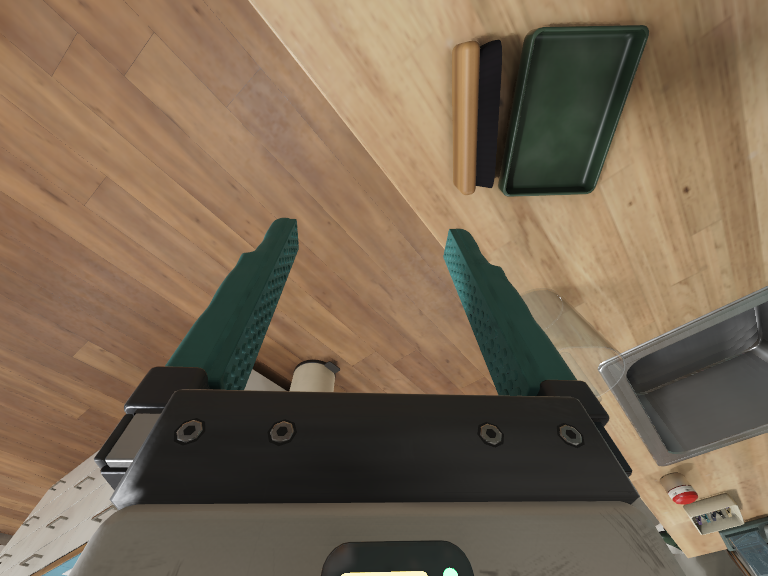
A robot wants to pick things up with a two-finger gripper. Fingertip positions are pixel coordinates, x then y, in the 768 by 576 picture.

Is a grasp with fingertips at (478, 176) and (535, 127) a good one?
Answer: No

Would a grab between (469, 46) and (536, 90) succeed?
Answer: No

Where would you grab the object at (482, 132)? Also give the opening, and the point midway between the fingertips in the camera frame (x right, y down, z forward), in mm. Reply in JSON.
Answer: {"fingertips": [[439, 106], [502, 143]], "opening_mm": 88, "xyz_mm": [101, -187, 370]}

